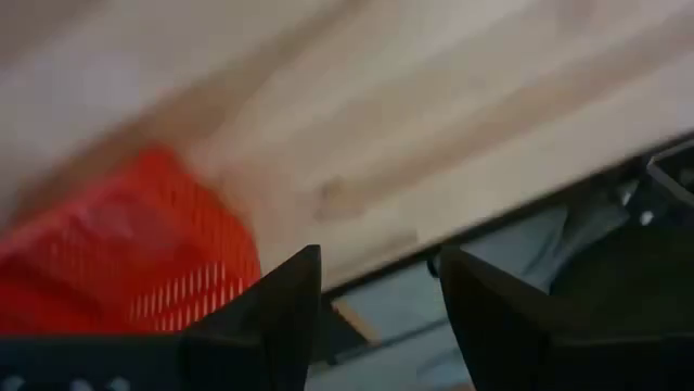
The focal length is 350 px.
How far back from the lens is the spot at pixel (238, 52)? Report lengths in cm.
17.5 cm
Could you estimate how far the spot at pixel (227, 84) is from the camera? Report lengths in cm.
18.4 cm
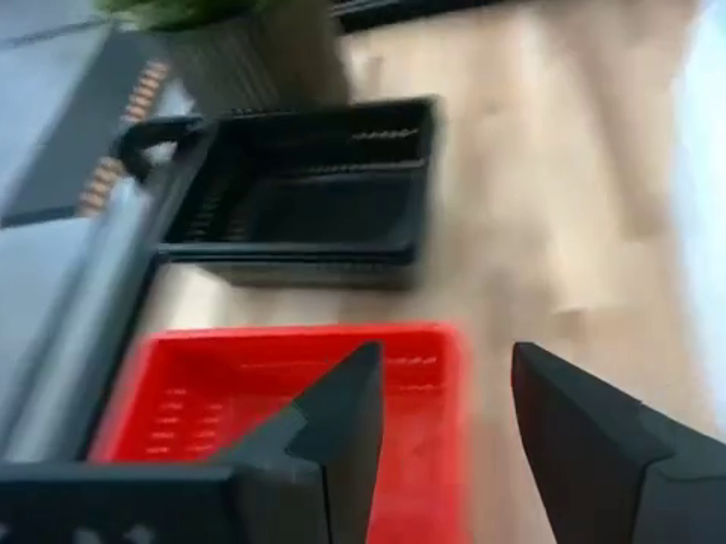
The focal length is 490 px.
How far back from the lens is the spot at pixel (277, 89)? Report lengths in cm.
35.4 cm
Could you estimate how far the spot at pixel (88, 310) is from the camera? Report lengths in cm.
36.6 cm
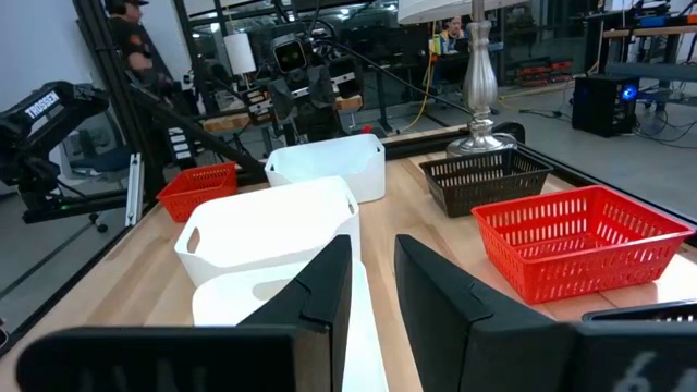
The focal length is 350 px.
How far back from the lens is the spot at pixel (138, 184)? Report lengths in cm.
69.5 cm
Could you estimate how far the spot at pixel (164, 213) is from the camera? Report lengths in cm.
68.7 cm
